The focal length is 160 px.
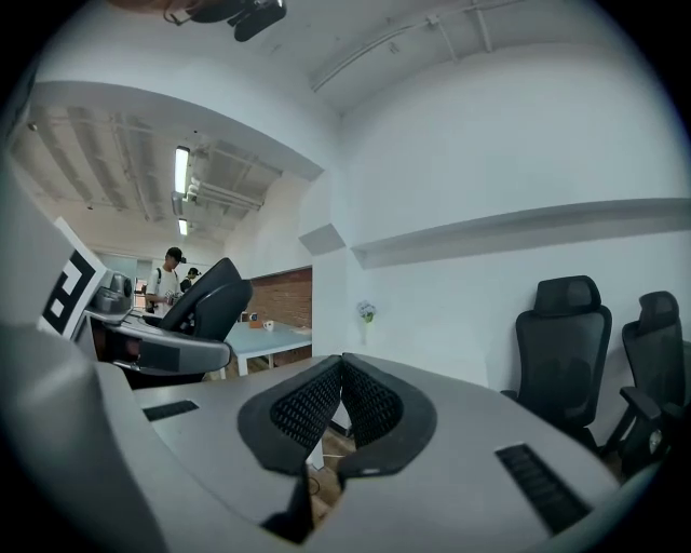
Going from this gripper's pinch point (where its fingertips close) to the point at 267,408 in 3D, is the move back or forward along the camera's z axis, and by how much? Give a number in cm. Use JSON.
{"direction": "back", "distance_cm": 5.5}

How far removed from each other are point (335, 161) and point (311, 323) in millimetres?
1556

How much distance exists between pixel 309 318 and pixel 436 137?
1862mm

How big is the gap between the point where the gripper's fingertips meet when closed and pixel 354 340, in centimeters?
107.7

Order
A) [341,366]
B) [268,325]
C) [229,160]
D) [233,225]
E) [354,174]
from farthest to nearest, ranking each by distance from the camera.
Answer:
[233,225] > [229,160] > [268,325] > [354,174] > [341,366]

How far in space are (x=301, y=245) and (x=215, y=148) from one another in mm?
1947

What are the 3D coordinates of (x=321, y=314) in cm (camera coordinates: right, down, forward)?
(-18.8, 31.9, 125.7)

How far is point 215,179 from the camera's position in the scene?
2278mm

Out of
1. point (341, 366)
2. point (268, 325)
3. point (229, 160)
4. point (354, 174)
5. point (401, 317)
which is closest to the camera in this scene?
point (341, 366)

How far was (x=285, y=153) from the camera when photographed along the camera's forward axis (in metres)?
0.983

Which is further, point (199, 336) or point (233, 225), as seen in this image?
point (233, 225)

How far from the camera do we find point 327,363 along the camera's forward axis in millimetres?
96

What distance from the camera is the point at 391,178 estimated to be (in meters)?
0.979

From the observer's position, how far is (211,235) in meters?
4.241

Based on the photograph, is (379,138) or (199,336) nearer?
(199,336)

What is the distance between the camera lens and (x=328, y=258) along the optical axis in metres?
1.261

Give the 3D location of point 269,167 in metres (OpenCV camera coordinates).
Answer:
(-1.178, -1.661, 2.142)

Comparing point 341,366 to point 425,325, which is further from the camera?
point 425,325

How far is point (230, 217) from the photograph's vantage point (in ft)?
11.328

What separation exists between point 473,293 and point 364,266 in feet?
2.501

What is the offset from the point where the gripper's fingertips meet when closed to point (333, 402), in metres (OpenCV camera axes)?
(-0.001, 0.030, -0.016)

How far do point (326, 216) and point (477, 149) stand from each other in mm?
1029

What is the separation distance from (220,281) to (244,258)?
3362 mm

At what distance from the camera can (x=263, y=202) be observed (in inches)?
101.87

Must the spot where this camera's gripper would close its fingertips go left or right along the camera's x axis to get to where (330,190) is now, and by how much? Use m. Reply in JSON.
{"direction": "left", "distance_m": 0.096}

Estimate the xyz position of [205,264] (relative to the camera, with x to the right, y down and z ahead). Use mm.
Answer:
(-4561, -342, 4382)

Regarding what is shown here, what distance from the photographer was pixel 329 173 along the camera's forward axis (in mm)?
1137
